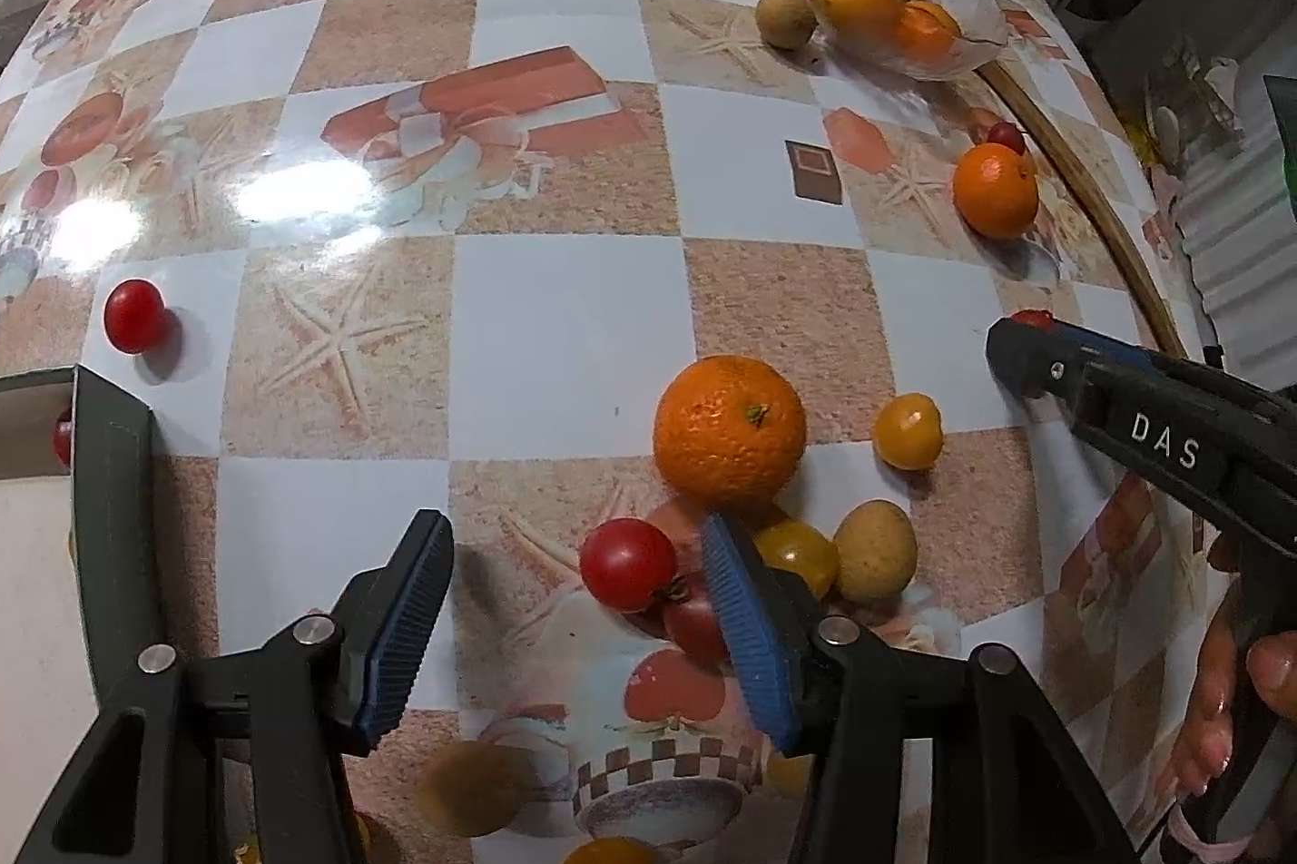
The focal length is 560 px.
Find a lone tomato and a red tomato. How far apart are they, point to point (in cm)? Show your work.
Lone tomato: at (133, 316), depth ≈ 12.2 cm
Red tomato: at (628, 565), depth ≈ 11.6 cm
Difference in the image plane ≈ 14.9 cm
Depth difference = 12.2 - 11.6 = 0.6 cm
Straight-line distance = √(difference in the image plane² + depth difference²) = √(14.9² + 0.6²) = 14.9 cm
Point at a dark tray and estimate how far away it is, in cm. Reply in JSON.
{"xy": [109, 484], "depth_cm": 10.3}
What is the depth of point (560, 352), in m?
0.146
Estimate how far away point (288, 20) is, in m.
0.175
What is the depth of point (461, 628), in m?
0.124
